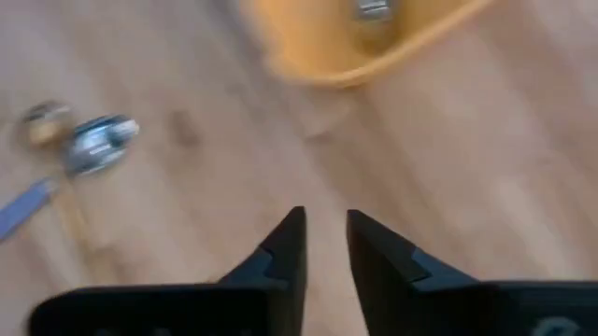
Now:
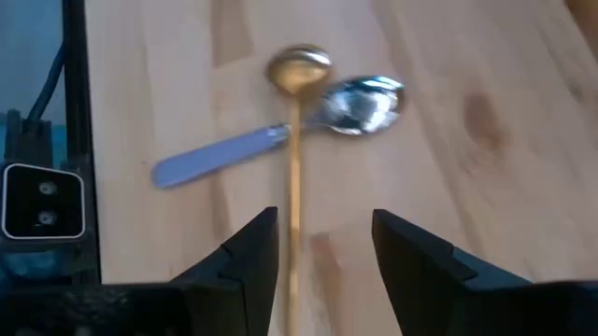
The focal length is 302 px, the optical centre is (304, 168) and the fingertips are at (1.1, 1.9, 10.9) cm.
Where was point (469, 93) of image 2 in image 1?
[170, 112]
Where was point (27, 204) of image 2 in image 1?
out of view
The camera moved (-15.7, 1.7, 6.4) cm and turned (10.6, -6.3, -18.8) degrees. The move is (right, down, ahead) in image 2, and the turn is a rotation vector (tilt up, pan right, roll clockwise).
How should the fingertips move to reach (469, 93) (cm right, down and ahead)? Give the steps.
In image 1: (170, 112)
Lens distortion: small
With the camera's turn undone = (170, 112) rotated by (-10.6, 6.3, 18.8) degrees = (225, 136)
Parallax in x = 225 - 469 = -244 px
Pixels from centre = 225 - 304 = -79 px
Depth = (focal length × move right - pixels from centre × move ahead) / parallax = (302 × (-15.7) - (-79) × 6.4) / (-244) = (-4741.4 - (-505.6)) / (-244) = -4235.8 / (-244) = 17.4 cm
Right of the camera = (x - centre x) × depth / focal length = (469 - 304) × 17.4 / 302 = 9.5 cm
Down from the camera = (y - centre y) × depth / focal length = (93 - 168) × 17.4 / 302 = -4.3 cm
Offset = (right, down, depth) - fingertips = (9.5, -4.3, 17.4) - (1.1, 1.9, 10.9) = (8.4, -6.2, 6.5) cm
Would the fingertips close on that exact spot? no
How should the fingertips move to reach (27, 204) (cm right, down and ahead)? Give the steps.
In image 1: out of view, so can't triangulate
Estimated depth ≈ 17.1 cm
Right of the camera ≈ -16.0 cm
Down from the camera ≈ 2.1 cm
Offset = (right, down, depth) - fingertips = (-16.0, 2.1, 17.1) - (1.1, 1.9, 10.9) = (-17.1, 0.2, 6.2) cm
Would the fingertips close on that exact spot? no
